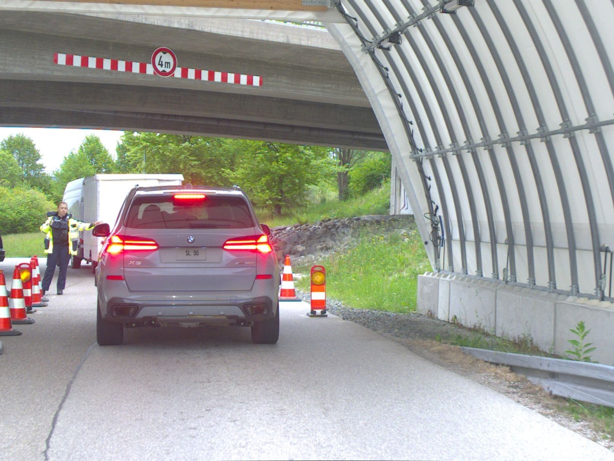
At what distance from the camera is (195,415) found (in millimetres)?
9700

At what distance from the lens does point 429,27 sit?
17.0 meters

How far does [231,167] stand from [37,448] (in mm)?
52890

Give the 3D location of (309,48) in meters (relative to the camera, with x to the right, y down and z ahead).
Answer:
(0.06, -4.60, 33.61)

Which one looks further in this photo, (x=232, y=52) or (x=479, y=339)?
(x=232, y=52)

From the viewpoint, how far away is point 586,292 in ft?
47.3

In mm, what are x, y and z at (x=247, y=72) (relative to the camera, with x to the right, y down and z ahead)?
(-1542, -4084, 34123)

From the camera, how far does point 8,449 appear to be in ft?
27.0

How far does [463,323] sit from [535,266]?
1.77 m

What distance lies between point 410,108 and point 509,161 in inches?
150

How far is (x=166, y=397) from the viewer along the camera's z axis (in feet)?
34.8

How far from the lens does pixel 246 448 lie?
8353 millimetres

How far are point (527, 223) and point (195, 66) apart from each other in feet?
59.1

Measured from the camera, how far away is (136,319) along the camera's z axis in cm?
1373

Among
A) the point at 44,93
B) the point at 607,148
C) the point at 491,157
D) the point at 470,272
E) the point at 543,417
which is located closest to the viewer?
the point at 543,417

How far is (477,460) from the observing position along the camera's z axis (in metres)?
8.03

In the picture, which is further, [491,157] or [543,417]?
[491,157]

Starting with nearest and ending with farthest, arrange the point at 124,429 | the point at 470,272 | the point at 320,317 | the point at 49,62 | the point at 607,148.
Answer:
the point at 124,429, the point at 607,148, the point at 320,317, the point at 470,272, the point at 49,62

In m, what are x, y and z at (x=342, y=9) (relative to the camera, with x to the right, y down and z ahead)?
(0.53, -3.32, 19.89)

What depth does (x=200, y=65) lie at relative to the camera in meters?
33.4

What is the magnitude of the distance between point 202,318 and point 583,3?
4.88m

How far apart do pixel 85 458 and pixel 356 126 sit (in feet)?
118

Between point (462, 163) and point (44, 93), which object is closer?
point (462, 163)
